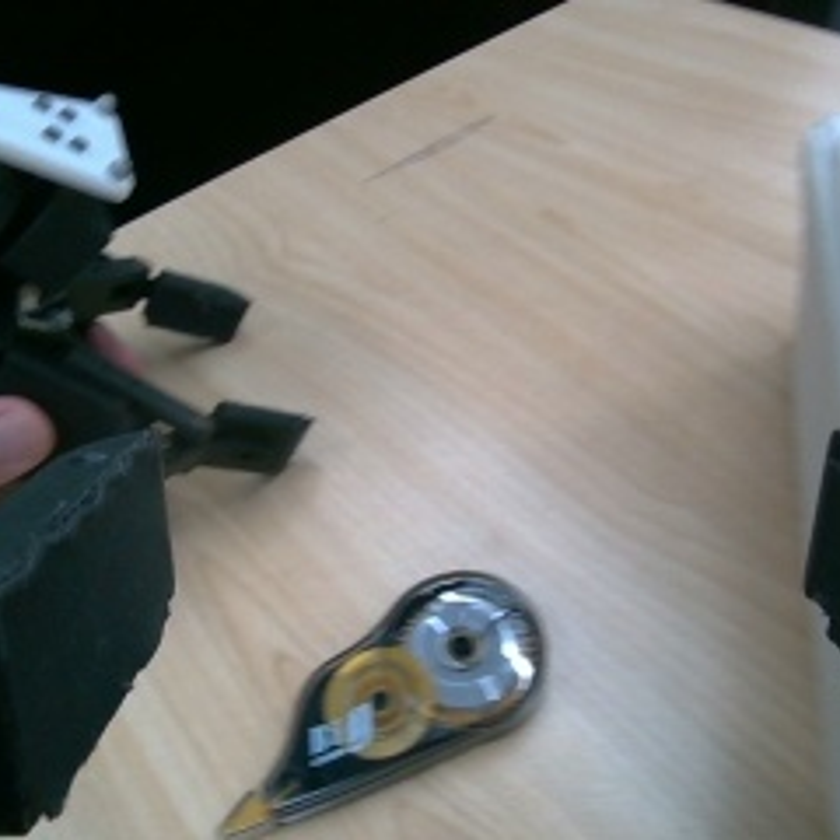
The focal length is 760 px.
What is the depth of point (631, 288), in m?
0.328
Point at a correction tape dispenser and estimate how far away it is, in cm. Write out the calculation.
Position in the image: (404, 691)
Edge pixels: (343, 651), (399, 779)
Apparent size = √((399 - 343)² + (779 - 651)²) = 140 px
Actual size ≈ 3.8 cm
Depth = focal length × actual size / apparent size = 760 × 3.8 / 140 = 20.6 cm
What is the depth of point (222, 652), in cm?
24.0
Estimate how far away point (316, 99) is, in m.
0.589
